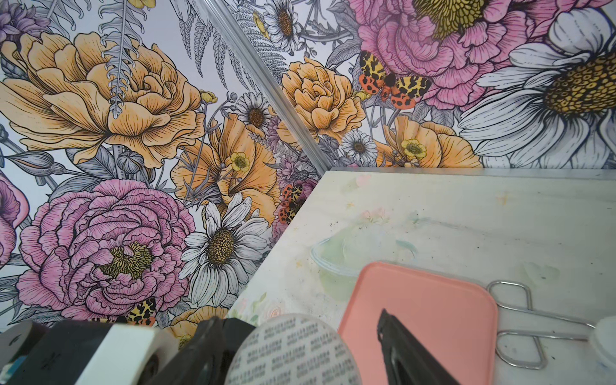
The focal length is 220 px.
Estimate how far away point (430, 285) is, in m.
0.381
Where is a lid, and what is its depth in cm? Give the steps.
Pixel: (292, 350)
Edges: (238, 349), (348, 349)
Size in the image = 348 - 238 = 110 px
Physical size: about 4.7 cm
Depth = focal length * physical size / size in the image = 220 * 4.7 / 110 = 9.4 cm
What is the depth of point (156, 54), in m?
0.523
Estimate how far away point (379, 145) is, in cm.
62.5
